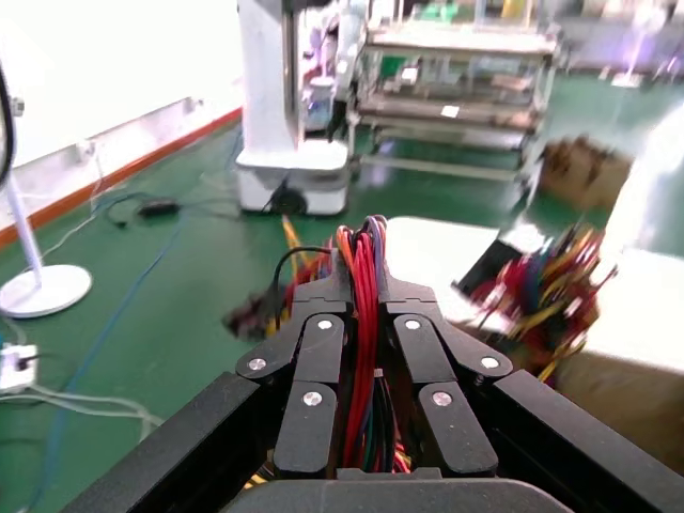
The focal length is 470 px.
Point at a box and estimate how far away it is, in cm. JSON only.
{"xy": [586, 170], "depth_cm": 279.8}
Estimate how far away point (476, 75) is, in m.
3.60
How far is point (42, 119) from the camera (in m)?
2.53
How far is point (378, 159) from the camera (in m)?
3.34
